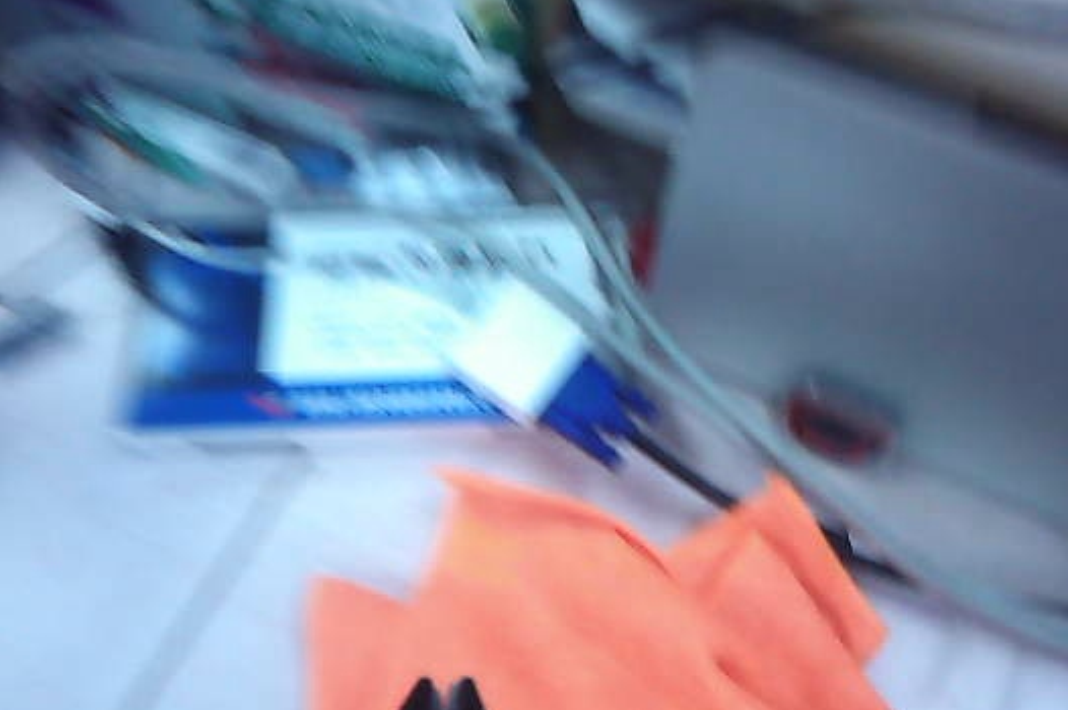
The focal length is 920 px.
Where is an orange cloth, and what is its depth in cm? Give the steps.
Location: (687, 684)
Opposite edges: (311, 645), (873, 650)
Span in pixels = sqrt((873 - 311)^2 + (650 - 645)^2) = 562 px
Physical span: about 19.0 cm
Distance from the camera = focal length * physical span / span in pixels = 920 * 19.0 / 562 = 31.1 cm
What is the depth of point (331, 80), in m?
0.409
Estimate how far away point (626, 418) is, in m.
0.346
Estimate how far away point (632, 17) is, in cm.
34.3
